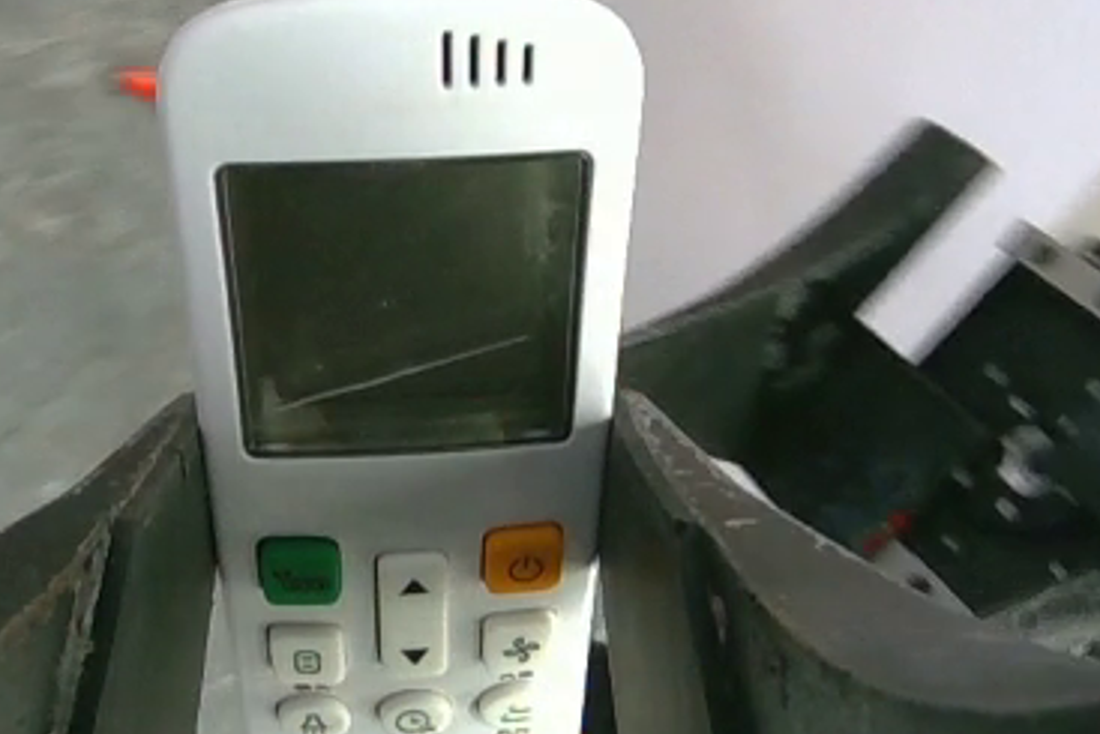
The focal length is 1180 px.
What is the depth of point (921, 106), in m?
0.74
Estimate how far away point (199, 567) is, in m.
0.12
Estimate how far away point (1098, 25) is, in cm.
69.2
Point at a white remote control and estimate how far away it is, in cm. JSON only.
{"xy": [403, 151], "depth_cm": 11.4}
